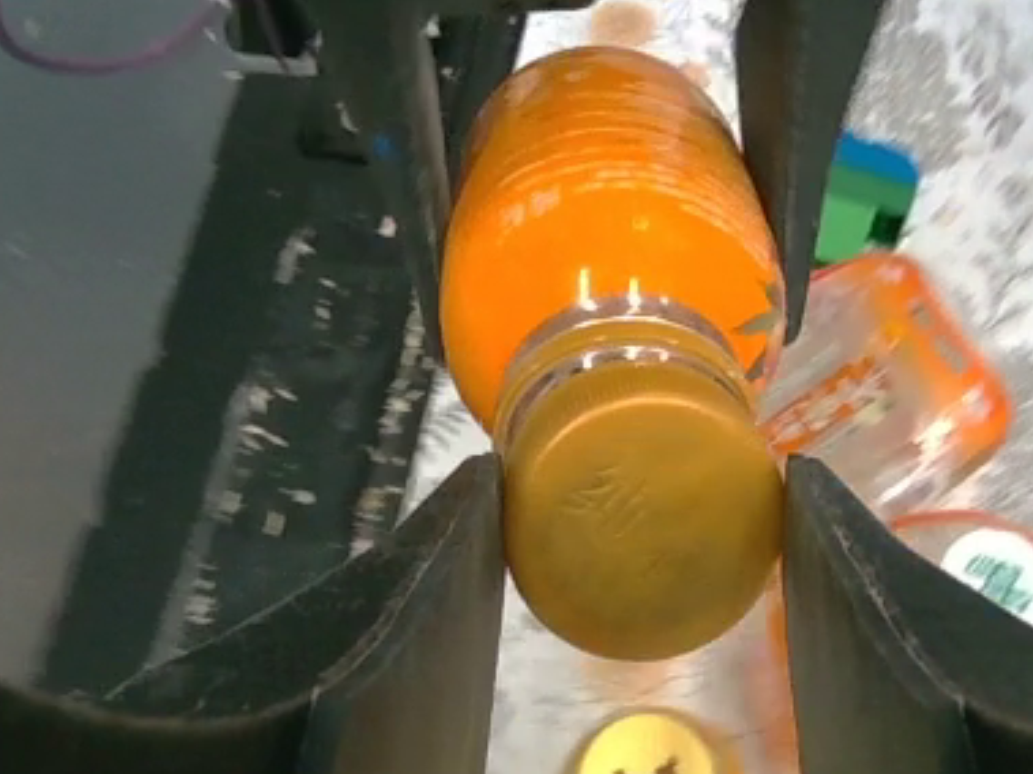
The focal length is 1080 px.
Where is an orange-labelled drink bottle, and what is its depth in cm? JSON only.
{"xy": [611, 306], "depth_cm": 16.3}
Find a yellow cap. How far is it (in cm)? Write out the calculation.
Pixel: (641, 472)
Opposite edges: (643, 363), (643, 658)
Apparent span = 658 − 363 = 295 px
Real span ≈ 4.1 cm
Depth = focal length × real span / apparent span = 1080 × 4.1 / 295 = 15.0 cm
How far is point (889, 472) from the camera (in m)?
0.43
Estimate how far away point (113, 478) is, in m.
0.49
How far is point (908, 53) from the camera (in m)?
0.61
